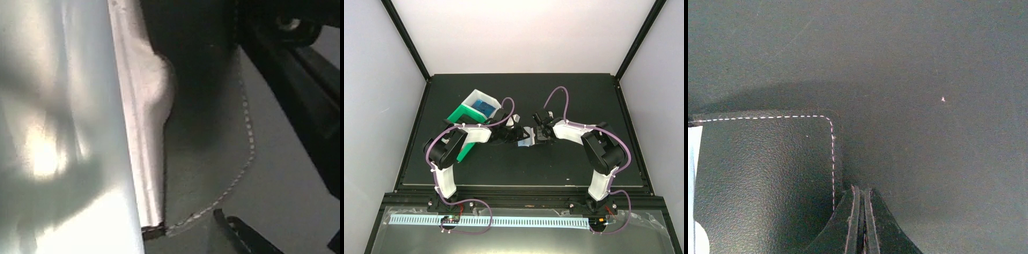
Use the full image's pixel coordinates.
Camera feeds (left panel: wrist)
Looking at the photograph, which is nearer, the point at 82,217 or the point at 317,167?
the point at 82,217

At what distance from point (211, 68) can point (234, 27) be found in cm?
2.1

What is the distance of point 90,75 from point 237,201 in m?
0.141

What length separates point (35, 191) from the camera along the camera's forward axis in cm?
10.0

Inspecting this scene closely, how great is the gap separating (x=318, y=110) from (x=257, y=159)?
9.0 centimetres

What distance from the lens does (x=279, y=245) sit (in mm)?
285

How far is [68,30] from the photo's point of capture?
96 mm

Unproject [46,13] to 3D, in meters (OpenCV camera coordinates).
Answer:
(-0.025, -0.024, 0.090)

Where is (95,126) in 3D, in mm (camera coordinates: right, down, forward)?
(-18, 0, 108)

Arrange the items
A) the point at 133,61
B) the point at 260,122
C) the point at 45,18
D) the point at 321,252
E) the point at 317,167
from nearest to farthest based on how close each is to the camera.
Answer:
the point at 45,18
the point at 133,61
the point at 317,167
the point at 260,122
the point at 321,252

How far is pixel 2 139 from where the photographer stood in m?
0.092

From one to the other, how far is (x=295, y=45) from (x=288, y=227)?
0.523ft

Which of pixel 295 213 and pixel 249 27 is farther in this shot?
pixel 295 213

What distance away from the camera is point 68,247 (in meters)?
0.109

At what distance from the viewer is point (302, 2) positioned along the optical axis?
0.475 ft

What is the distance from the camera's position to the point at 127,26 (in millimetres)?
118

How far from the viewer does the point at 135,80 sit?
125 mm
